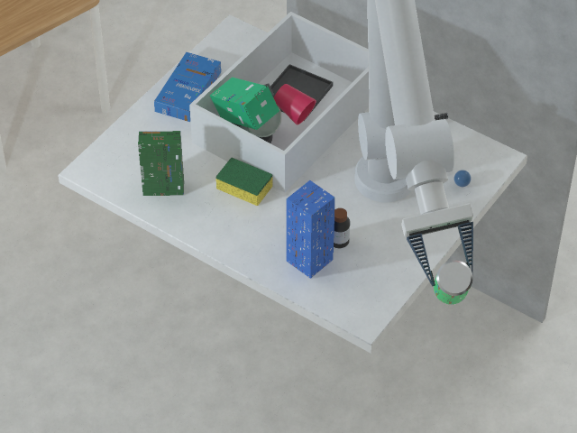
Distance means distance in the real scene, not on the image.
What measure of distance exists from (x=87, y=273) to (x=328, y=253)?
1.325 m

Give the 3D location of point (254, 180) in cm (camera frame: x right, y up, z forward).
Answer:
(-7.4, 7.8, 358.7)

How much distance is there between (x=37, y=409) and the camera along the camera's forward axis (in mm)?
4310

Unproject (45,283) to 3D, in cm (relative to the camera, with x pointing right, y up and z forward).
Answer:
(-67.8, -18.8, 458.8)

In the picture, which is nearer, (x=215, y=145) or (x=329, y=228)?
(x=329, y=228)

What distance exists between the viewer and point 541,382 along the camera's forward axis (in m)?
4.367

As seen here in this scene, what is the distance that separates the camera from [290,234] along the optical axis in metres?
3.408

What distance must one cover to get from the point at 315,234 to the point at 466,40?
2.752 ft

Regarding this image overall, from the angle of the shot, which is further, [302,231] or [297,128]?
[297,128]

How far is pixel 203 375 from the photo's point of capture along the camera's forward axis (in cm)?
438.1

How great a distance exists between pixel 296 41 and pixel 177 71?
0.292 meters

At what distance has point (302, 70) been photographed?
3.852 meters

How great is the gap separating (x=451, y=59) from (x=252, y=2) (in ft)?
4.797

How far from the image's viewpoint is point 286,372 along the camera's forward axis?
4388 millimetres

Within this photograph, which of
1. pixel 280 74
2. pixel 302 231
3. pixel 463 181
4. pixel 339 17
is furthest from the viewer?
pixel 339 17

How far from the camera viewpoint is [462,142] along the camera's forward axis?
371.9 cm

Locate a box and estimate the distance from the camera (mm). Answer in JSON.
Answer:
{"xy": [310, 228], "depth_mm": 3337}

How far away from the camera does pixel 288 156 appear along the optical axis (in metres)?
3.544
